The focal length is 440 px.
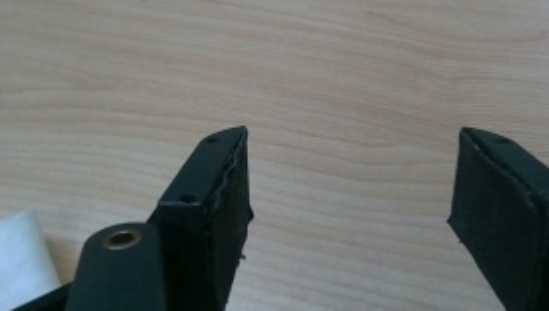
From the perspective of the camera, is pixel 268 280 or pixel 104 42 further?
pixel 104 42

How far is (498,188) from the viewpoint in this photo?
7.7 cm

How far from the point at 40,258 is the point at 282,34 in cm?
16.0

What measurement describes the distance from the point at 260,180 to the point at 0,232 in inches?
4.14

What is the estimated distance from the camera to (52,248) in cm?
18.6

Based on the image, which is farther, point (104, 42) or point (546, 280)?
point (104, 42)

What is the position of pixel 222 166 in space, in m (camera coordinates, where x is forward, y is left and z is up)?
(0.085, 0.010, -0.002)

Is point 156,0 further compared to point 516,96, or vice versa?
point 156,0

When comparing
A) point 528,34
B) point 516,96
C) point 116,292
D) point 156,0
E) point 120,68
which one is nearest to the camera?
point 116,292

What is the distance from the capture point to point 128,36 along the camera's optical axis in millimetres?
270

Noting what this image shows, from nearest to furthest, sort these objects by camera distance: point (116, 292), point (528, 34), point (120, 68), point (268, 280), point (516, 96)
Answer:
point (116, 292)
point (268, 280)
point (516, 96)
point (528, 34)
point (120, 68)

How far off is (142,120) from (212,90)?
38 mm

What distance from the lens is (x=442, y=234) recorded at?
0.159 metres

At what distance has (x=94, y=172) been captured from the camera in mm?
207

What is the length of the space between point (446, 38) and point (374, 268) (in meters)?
0.136

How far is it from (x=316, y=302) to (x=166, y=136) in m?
0.108

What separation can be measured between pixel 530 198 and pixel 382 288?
9.2 cm

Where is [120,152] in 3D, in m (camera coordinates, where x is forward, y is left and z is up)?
(0.212, 0.072, 0.002)

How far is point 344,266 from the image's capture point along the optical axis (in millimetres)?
159

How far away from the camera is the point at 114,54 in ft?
0.855

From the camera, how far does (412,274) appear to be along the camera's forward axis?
0.500ft

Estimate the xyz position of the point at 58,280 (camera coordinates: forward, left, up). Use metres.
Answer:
(0.174, 0.081, -0.047)

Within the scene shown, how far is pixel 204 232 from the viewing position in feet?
0.239
